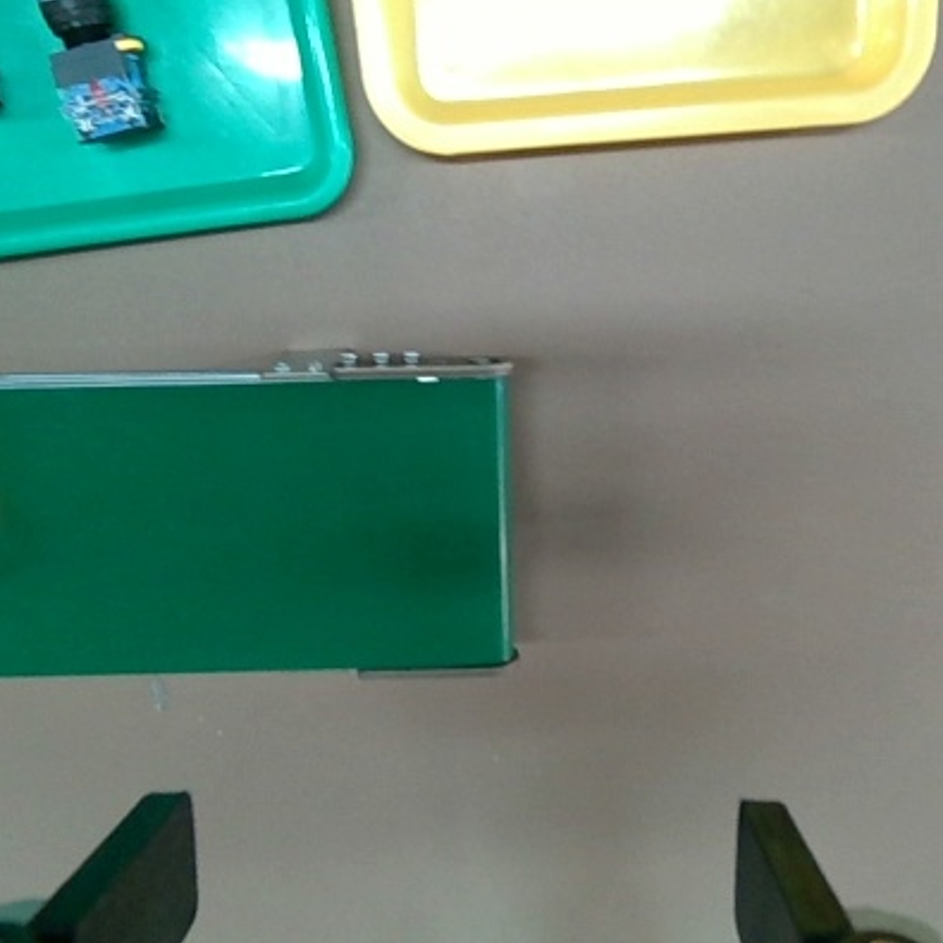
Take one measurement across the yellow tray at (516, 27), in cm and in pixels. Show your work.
Actual size ≈ 26.5 cm
Edges: (359, 32), (934, 32)
Apparent size = 934 − 359 = 575 px
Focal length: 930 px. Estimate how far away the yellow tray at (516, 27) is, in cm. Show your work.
Depth = focal length × actual size / apparent size = 930 × 26.5 / 575 = 42.9 cm
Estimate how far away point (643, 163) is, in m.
0.463
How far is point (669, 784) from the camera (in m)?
0.581
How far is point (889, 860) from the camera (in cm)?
60.5
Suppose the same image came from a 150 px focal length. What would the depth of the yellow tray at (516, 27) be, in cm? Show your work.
Depth = focal length × actual size / apparent size = 150 × 26.5 / 575 = 6.9 cm
